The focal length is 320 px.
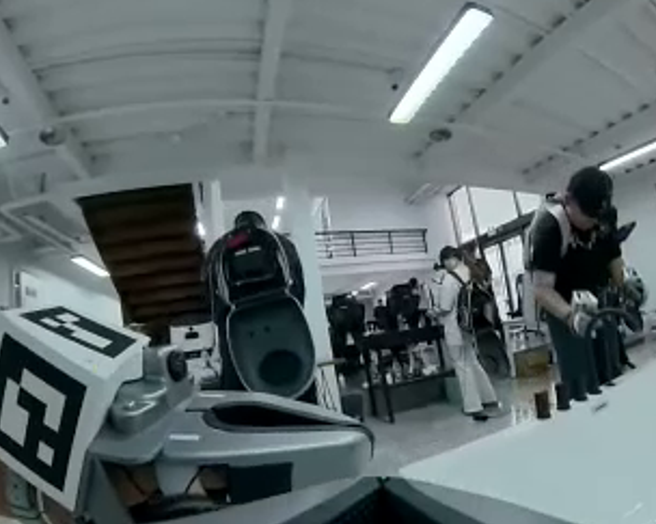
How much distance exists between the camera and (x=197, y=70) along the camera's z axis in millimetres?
2270

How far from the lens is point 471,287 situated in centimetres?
246.9

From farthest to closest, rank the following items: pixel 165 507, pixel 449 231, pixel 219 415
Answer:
pixel 449 231
pixel 219 415
pixel 165 507

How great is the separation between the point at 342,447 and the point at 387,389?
114.89 inches

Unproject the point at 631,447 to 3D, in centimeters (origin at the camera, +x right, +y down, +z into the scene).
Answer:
(66.9, 39.0, 44.9)

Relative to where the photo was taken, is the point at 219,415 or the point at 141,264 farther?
the point at 141,264

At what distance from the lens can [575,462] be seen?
1.574ft

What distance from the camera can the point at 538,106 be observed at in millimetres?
2814

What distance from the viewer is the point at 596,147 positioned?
3207mm

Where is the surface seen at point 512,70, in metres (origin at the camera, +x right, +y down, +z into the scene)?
(1.417, -1.653, 2.302)

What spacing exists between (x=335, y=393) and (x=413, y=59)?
2910mm

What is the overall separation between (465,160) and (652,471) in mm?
4112

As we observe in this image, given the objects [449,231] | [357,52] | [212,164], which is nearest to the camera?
[357,52]

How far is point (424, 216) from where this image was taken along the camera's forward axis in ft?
15.098

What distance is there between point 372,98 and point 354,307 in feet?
7.856

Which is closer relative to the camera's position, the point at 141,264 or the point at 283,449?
the point at 283,449

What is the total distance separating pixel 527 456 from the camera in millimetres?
568

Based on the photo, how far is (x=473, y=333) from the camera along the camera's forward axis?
239.1 centimetres

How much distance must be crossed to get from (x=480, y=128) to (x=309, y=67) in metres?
1.748

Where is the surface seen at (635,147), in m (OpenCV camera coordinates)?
(3.526, -1.589, 2.849)

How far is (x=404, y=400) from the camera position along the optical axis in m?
2.986

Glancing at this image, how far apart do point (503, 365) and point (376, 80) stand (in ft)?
8.494
